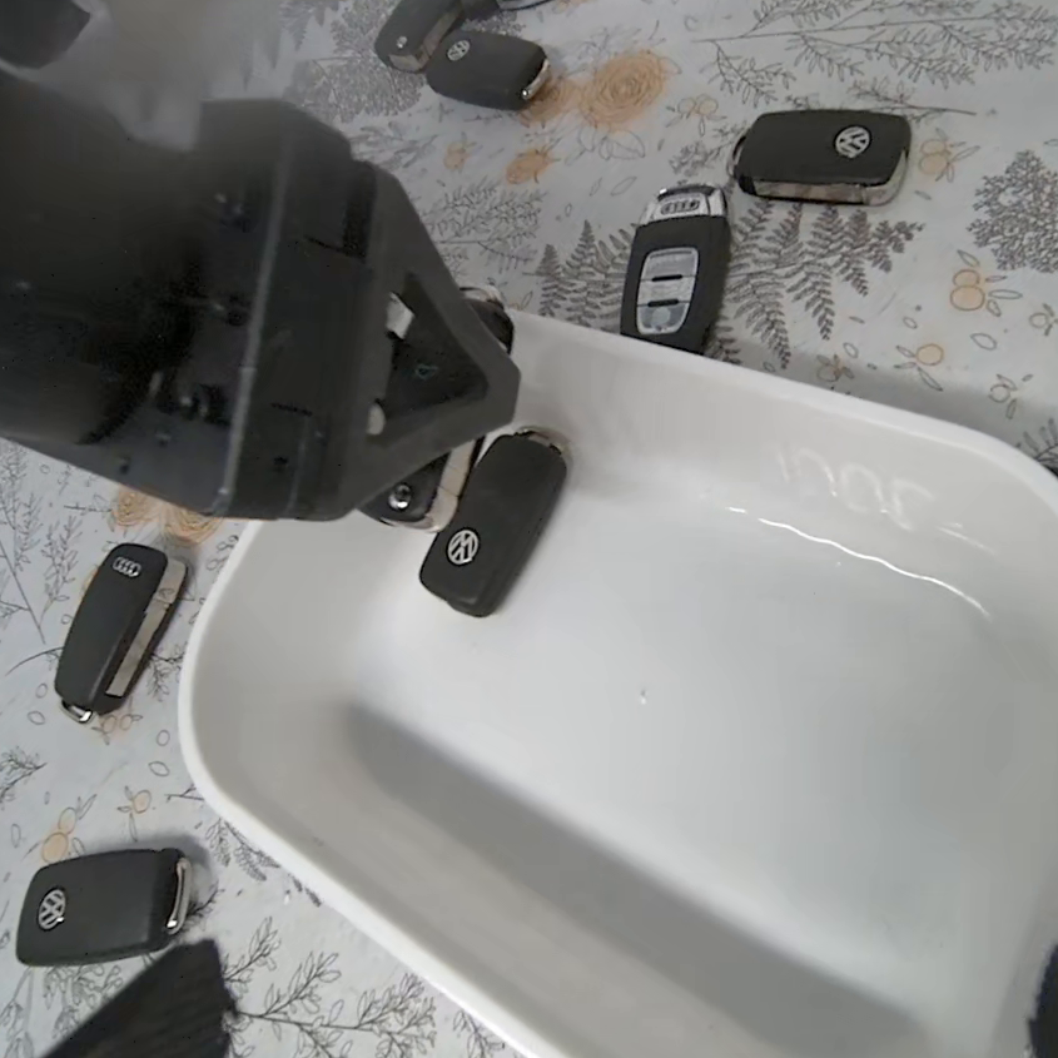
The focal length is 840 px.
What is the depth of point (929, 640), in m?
0.251
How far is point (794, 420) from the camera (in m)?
0.234
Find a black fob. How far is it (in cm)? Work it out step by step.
Location: (810, 154)
Edge pixels: (734, 157), (908, 157)
Size in the image = 908 - 734 = 174 px
Actual size ≈ 6.6 cm
Depth = focal length * actual size / size in the image = 840 * 6.6 / 174 = 31.9 cm
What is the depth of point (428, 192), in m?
0.416
